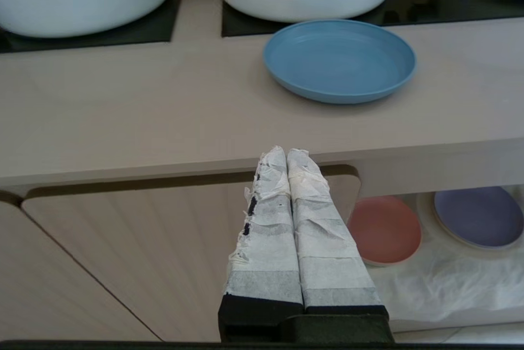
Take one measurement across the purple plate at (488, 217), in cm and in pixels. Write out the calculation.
Physical size ≈ 18.8 cm
Endpoints: (441, 222), (523, 214)
Apparent size = √((523 - 441)² + (222 - 214)²) = 82 px
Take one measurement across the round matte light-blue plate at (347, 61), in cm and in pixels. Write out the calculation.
Physical size ≈ 19.3 cm
Endpoints: (264, 61), (416, 61)
Apparent size = 416 - 264 = 152 px
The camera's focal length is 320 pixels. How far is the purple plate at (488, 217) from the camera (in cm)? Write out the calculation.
Distance = focal length × physical size / apparent size = 320 × 18.8 / 82 = 73.4 cm
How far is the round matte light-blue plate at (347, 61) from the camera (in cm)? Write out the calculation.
Distance = focal length × physical size / apparent size = 320 × 19.3 / 152 = 40.6 cm
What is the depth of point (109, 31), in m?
0.542
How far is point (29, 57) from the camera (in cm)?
50.3
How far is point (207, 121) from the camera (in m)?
0.377
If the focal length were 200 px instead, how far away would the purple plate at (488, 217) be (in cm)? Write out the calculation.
Distance = focal length × physical size / apparent size = 200 × 18.8 / 82 = 45.9 cm
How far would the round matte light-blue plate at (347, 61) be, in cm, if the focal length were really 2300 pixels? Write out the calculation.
Distance = focal length × physical size / apparent size = 2300 × 19.3 / 152 = 292.0 cm
